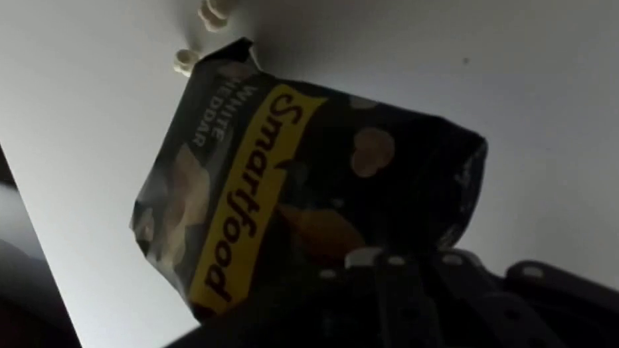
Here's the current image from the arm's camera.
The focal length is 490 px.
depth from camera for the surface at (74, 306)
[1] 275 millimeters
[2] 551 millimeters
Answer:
[2]
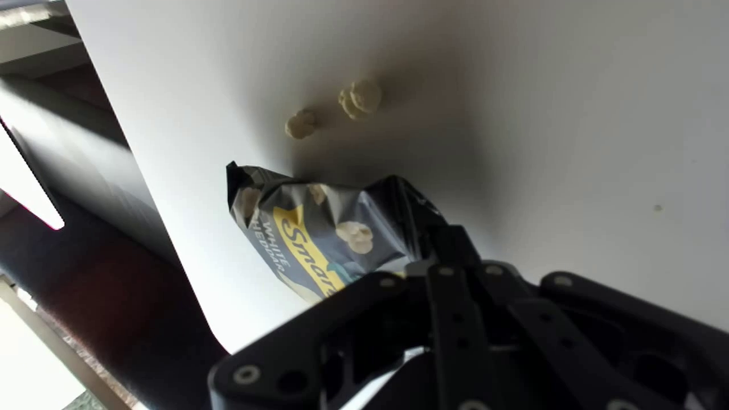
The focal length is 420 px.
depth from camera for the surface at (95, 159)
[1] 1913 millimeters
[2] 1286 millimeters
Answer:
[2]
